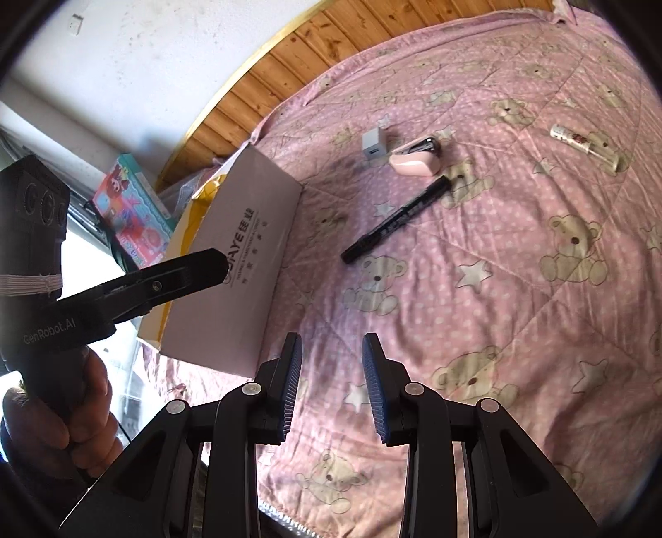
Which of pixel 402,419 or pixel 290,314 is the shorter distance from the camera?
pixel 402,419
How far is pixel 342,455 from me, looking through this camera? (in meters) Digits only.
0.169
What distance is pixel 320,355 from the camera at? (in meters) Digits only.
0.236
What's the depth of pixel 523,221 in this frame? (in meters) Digits only.
0.156
